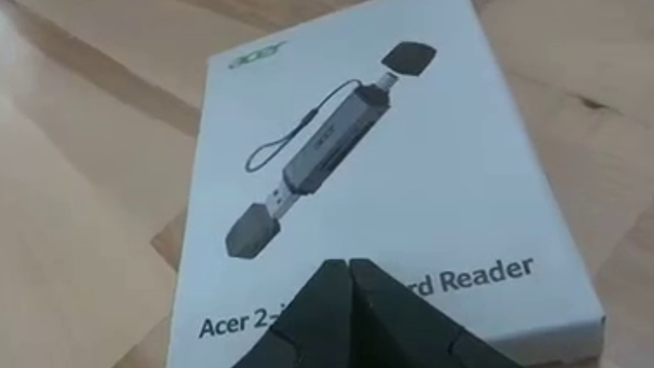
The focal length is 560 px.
1. Which is nearer to us in this shot, the spot at (282, 63) or the spot at (481, 351)?
(1) the spot at (481, 351)
(2) the spot at (282, 63)
(1)
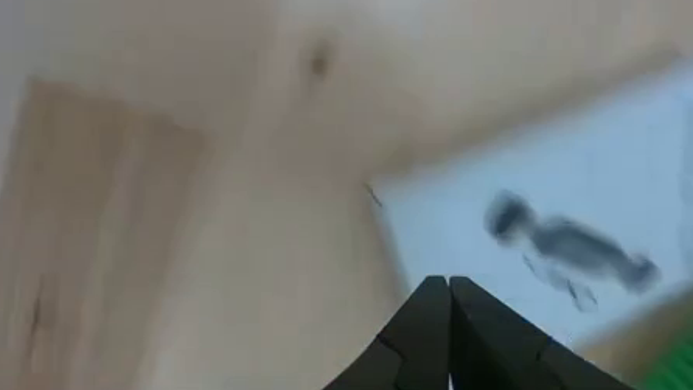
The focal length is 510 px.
2. Which is nearer to us in this shot, the spot at (648, 336) or the spot at (466, 333)?
(1) the spot at (466, 333)
(2) the spot at (648, 336)
(1)
